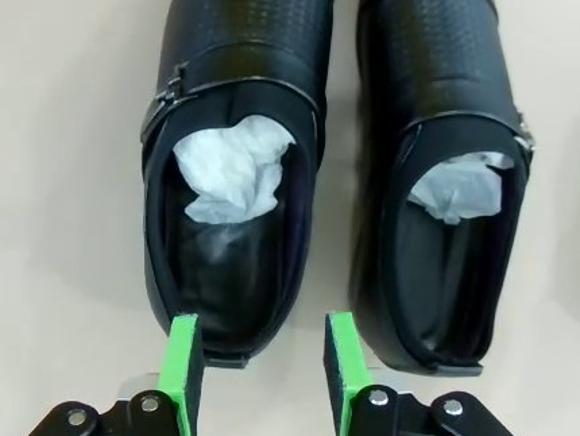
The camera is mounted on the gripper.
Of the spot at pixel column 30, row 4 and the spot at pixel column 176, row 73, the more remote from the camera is the spot at pixel column 30, row 4.
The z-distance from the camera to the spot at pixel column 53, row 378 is 11 in.
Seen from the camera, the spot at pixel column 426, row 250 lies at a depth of 10 in.
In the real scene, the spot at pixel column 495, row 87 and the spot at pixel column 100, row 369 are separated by 11 in, point to point.
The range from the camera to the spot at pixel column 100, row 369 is 11 in.
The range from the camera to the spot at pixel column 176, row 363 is 5 in.
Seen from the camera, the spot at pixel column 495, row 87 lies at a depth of 8 in.
